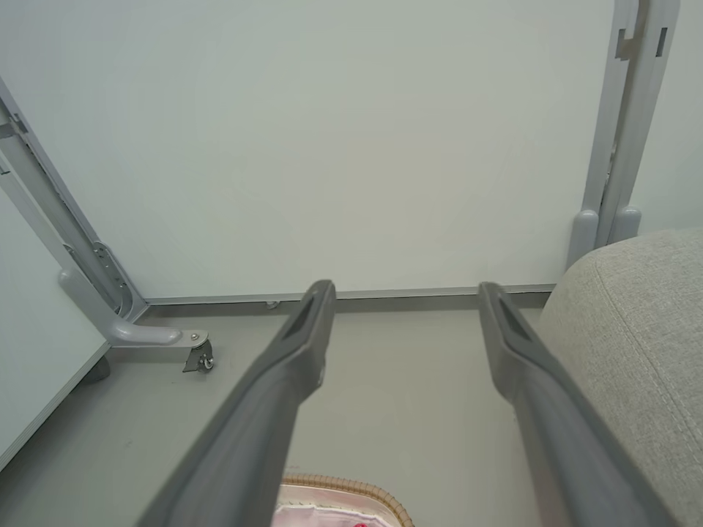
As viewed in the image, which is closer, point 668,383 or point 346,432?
point 668,383

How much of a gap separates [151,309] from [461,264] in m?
0.81

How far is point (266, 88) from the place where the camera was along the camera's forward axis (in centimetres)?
55.8

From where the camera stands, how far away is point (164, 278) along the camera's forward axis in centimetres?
84.1

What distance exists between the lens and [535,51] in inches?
17.89

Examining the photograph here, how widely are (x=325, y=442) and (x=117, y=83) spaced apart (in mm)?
661

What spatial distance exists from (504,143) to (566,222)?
0.608 ft

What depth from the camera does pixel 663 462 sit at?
18.9 cm

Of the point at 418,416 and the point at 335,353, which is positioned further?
the point at 335,353

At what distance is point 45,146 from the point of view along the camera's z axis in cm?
69.6

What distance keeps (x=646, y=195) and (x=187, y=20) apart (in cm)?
74.9

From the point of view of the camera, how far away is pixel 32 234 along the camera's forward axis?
648 millimetres

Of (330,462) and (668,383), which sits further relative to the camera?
(330,462)

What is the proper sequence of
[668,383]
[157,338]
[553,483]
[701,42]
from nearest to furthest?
[553,483] < [668,383] < [701,42] < [157,338]

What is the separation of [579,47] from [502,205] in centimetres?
24.5

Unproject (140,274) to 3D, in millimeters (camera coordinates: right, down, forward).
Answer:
(-465, 24, 847)

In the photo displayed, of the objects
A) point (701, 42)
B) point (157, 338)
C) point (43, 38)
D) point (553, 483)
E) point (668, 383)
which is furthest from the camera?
point (157, 338)

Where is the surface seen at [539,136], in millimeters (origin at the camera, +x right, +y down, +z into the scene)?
(285, -194, 513)

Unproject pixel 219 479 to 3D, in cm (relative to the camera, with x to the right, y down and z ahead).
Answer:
(-2.1, 3.5, 6.0)

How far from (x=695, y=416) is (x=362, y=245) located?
0.55 m

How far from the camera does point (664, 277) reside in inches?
10.44

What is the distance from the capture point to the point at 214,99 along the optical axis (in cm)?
58.4

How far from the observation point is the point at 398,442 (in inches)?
21.81
